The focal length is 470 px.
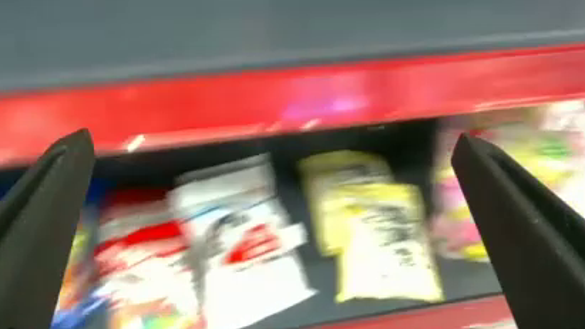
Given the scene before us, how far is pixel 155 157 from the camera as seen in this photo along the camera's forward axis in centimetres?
72.4

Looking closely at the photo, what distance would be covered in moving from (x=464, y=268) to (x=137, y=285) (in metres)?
0.46

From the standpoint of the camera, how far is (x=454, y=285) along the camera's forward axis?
0.68 m

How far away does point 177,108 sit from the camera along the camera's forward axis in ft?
0.94

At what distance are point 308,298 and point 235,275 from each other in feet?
0.34

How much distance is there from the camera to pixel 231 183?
0.69 meters

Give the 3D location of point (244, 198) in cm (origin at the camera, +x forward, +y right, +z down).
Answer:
(68.2, -7.2, 5.1)

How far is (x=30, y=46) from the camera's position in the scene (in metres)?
0.30

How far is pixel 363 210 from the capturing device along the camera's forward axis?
0.72 metres

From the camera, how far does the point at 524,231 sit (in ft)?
0.33

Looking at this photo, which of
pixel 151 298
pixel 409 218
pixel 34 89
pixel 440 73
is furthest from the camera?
pixel 409 218

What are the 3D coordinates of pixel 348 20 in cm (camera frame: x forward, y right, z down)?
(34.2, 3.9, -10.3)

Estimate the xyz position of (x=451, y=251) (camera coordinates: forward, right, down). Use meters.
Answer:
(0.701, 0.228, 0.126)

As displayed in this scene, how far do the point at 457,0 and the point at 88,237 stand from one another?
0.55 metres

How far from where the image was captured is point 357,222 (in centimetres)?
70.0

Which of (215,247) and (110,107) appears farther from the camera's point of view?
(215,247)

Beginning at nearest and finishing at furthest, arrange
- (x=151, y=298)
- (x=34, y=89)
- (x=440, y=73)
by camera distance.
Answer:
1. (x=34, y=89)
2. (x=440, y=73)
3. (x=151, y=298)

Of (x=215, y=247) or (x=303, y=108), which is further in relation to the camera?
(x=215, y=247)

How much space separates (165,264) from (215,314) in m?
0.09

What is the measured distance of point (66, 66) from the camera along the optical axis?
11.14 inches

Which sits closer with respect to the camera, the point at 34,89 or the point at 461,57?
the point at 34,89

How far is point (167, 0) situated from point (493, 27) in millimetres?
239

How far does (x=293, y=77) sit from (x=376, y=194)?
0.48m
